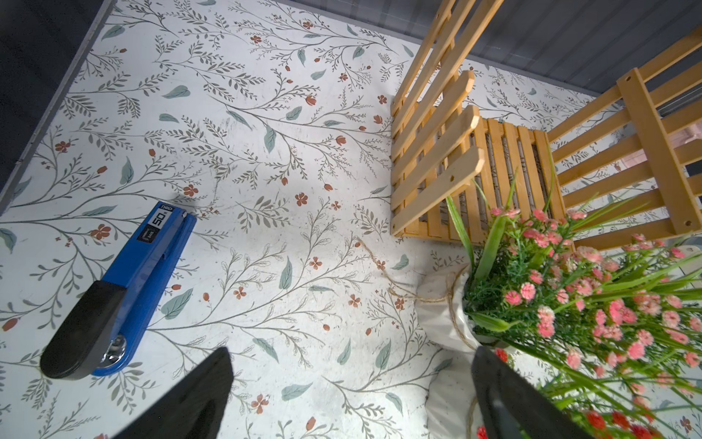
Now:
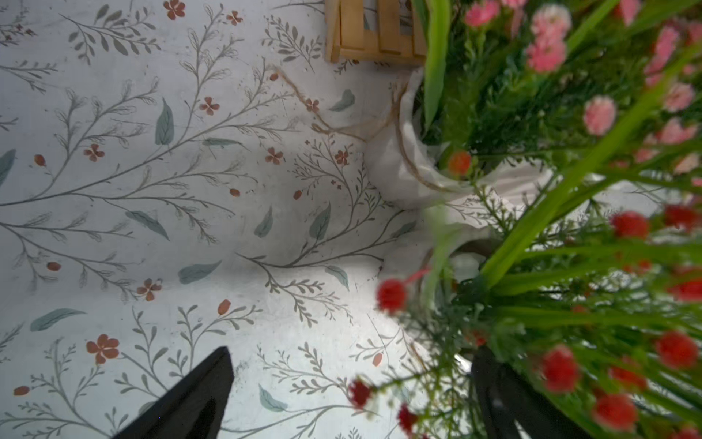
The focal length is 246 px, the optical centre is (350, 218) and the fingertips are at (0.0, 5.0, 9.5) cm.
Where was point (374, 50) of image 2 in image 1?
[425, 235]
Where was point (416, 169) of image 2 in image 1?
[463, 337]
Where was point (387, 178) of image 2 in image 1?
[438, 332]
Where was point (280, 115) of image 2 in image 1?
[359, 271]
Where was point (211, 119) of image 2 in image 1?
[316, 272]
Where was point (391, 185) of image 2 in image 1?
[440, 337]
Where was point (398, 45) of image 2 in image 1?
[440, 232]
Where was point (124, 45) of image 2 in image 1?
[269, 221]
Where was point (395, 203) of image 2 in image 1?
[437, 343]
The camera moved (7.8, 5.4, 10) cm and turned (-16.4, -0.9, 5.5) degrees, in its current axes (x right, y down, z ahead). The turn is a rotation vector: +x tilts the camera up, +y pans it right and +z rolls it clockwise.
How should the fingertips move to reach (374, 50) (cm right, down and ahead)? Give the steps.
In image 1: (425, 235)
Lens distortion: small, but non-square pixels can throw off triangulation
Estimated depth ≈ 21.0 cm
Right of the camera ≈ 2.1 cm
Down from the camera ≈ -13.4 cm
Offset = (right, down, depth) - fingertips = (2.1, -13.4, 21.0) - (0.0, 5.0, 9.5) = (2.1, -18.4, 11.5) cm
Would the fingertips close on that exact spot? no
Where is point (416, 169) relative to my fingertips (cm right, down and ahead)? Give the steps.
In image 1: (463, 337)
Lens distortion: small, but non-square pixels can throw off triangulation
Estimated depth ≈ 15.5 cm
Right of the camera ≈ 4.1 cm
Down from the camera ≈ -2.9 cm
Offset = (right, down, depth) - fingertips = (4.1, -2.9, 15.5) - (0.0, 5.0, 9.5) = (4.1, -7.9, 6.0) cm
Would the fingertips close on that exact spot? no
